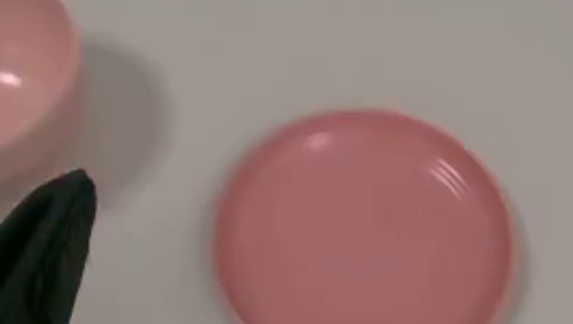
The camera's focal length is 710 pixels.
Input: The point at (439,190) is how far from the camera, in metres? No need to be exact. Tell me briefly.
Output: 0.41 meters from the camera.
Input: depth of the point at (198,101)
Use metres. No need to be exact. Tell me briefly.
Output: 0.47 meters or so.
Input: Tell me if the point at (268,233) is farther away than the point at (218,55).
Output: No
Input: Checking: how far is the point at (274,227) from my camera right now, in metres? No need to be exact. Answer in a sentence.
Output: It's about 0.41 meters away.
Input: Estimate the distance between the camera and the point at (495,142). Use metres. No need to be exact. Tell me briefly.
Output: Maybe 0.44 meters.
